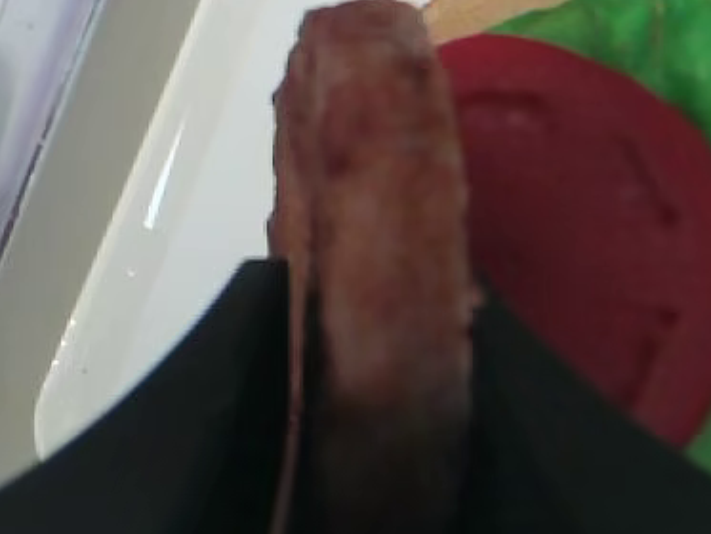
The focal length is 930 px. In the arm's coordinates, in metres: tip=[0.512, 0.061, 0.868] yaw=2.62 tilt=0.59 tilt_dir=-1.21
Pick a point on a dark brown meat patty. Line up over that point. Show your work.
Dark brown meat patty: pixel (368, 140)
Spot straight below the gripper: (523, 247)
Gap right in the picture: about 0.018 m, after correcting for the viewing angle (in raw pixels, the point is left of the landing spot)
Gap up in the picture: about 0.025 m
Picture right, in the arm's axes = (cos(yaw), sin(yaw)) = (cos(2.62), sin(2.62)) = (-0.867, 0.498)
Picture up, in the arm's axes = (-sin(yaw), cos(yaw)) = (-0.498, -0.867)
Move = gap right * picture right + gap up * picture up = 0.018 * (-0.867, 0.498) + 0.025 * (-0.498, -0.867) = (-0.028, -0.013) m
Goal = tip + move = (0.512, 0.061) + (-0.028, -0.013) = (0.484, 0.048) m
Length of the move = sqrt((-0.028)^2 + (-0.013)^2) = 0.031 m
Lined up before moving (within 0.02 m)? 0.031 >= 0.02, so no
